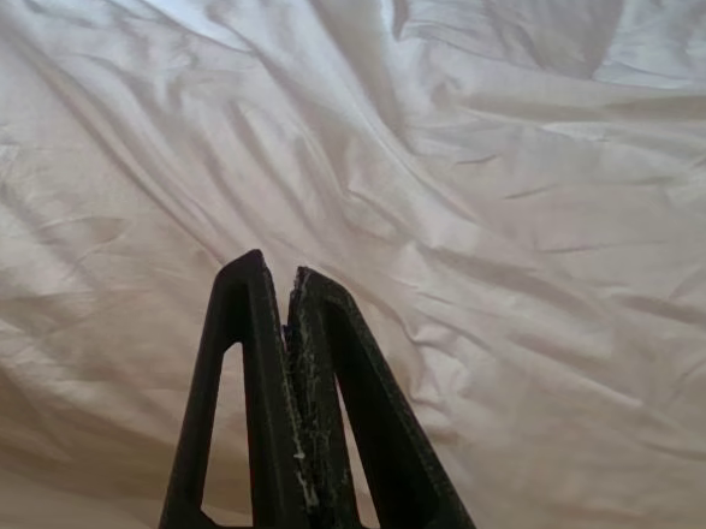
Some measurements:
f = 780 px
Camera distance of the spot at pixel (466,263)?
41.3 centimeters

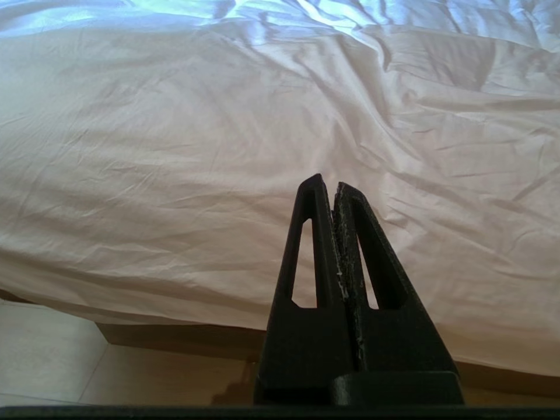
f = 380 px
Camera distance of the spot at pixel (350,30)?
64.1 centimeters

